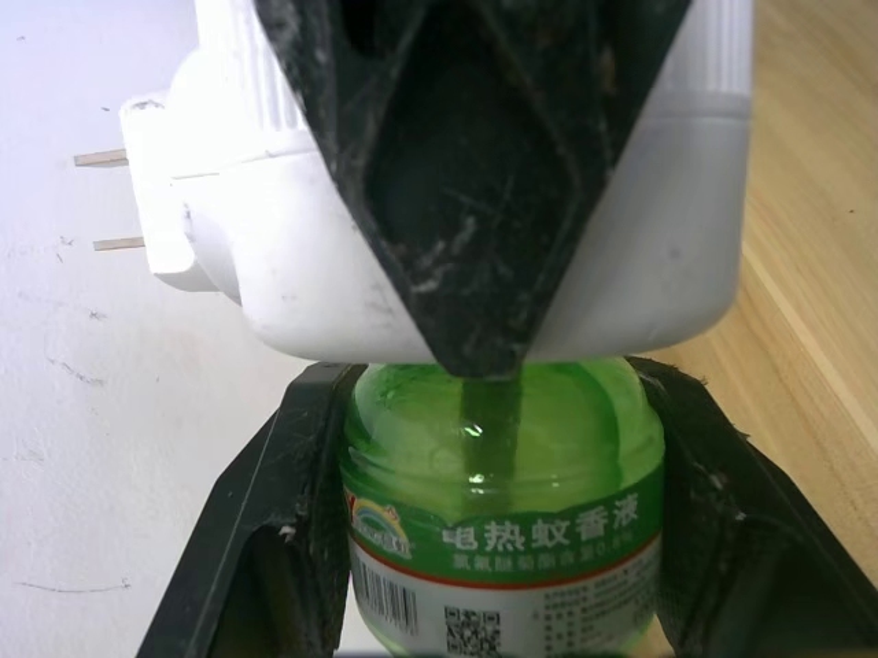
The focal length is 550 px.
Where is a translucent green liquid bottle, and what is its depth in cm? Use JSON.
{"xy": [504, 499], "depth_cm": 5.7}
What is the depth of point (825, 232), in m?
0.216
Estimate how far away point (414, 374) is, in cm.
6.7
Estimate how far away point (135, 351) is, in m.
0.222
